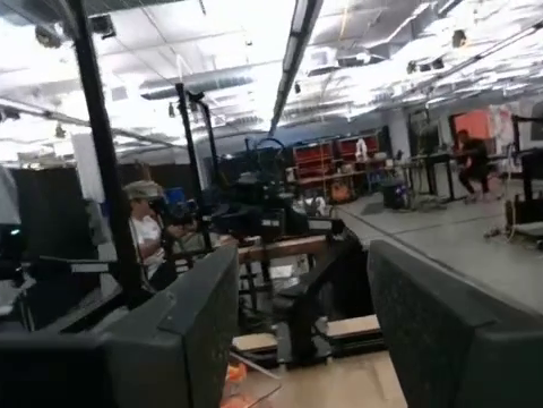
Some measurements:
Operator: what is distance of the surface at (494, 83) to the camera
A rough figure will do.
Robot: Looks like 212 inches.
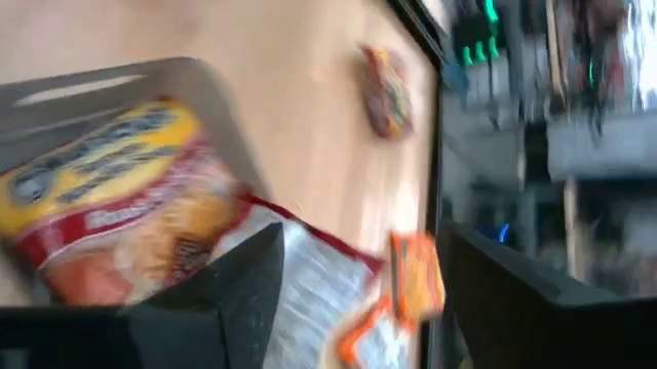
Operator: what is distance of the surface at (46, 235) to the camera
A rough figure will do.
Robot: Looks like 7 inches.
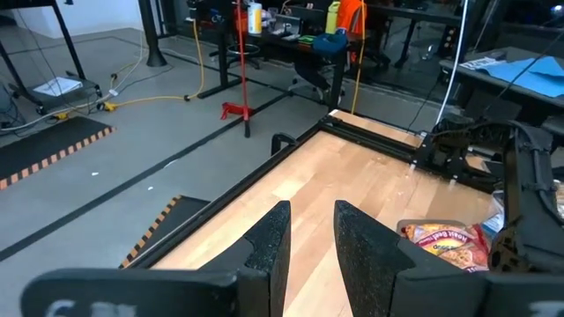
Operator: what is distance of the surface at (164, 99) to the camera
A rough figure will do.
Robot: Looks like 114 inches.
